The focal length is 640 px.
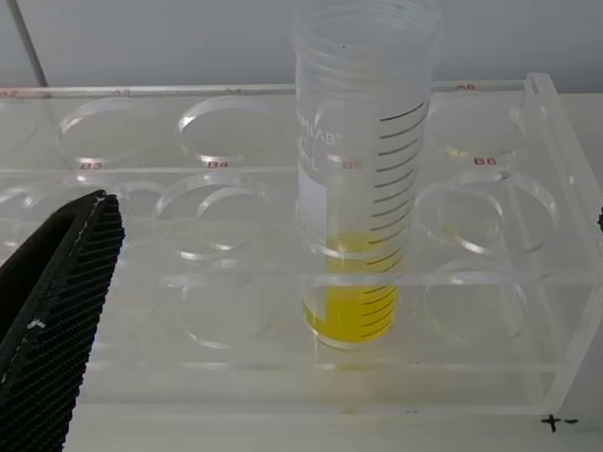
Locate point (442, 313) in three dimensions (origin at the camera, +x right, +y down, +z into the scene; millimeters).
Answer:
(47, 29, 212)

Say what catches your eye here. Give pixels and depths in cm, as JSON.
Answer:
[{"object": "yellow tube", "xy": [358, 264], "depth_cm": 15.8}]

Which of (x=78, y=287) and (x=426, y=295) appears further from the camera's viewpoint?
(x=426, y=295)

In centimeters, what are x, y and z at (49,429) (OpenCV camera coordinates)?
(-3.5, 2.8, 8.9)

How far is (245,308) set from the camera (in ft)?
0.719

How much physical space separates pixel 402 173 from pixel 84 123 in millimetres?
132

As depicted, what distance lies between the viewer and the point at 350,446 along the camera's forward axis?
19.3 cm

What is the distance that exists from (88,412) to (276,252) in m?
0.082

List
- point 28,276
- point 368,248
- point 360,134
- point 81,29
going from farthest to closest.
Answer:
point 81,29 → point 368,248 → point 360,134 → point 28,276

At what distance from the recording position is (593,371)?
0.208 meters

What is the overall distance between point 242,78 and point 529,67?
0.148 m

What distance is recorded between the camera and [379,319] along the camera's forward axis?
0.178m

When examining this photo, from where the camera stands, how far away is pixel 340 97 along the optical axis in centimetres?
12.7

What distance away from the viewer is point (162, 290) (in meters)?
0.225

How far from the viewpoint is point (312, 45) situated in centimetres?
12.4

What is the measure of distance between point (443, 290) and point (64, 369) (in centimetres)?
14.7

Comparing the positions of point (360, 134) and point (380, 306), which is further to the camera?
point (380, 306)

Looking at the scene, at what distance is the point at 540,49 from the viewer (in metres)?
0.320
